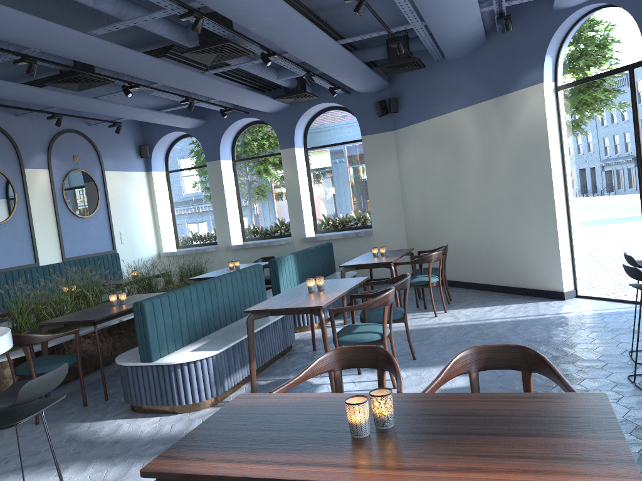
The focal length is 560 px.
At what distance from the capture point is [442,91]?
27.6ft

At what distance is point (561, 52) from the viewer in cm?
668

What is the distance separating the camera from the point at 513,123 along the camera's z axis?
23.7 feet

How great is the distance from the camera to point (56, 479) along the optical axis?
140 inches

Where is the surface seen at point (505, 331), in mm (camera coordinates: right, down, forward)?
(1915, 946, 5765)

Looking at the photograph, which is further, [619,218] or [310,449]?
[619,218]

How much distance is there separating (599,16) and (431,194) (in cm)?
357

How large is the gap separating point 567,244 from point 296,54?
4.10 metres

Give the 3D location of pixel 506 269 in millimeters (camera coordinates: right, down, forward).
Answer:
(2580, 405, 7718)

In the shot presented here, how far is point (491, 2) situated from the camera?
6403 millimetres

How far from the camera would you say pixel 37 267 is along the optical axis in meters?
8.59

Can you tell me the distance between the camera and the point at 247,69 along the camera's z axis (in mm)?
7851

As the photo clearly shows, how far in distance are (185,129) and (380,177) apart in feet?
13.5

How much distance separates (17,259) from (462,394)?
8069 mm

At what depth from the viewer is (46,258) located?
8848 millimetres

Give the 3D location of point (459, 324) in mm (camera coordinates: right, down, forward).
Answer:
(1575, 956, 6306)

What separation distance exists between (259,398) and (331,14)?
19.2 feet

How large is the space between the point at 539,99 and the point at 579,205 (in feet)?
4.54

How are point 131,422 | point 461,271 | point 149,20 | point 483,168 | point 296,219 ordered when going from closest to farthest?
1. point 131,422
2. point 149,20
3. point 483,168
4. point 461,271
5. point 296,219

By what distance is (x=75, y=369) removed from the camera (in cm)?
600

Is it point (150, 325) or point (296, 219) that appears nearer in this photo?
point (150, 325)

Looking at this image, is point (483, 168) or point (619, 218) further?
point (483, 168)

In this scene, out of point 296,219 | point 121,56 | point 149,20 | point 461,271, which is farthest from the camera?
point 296,219
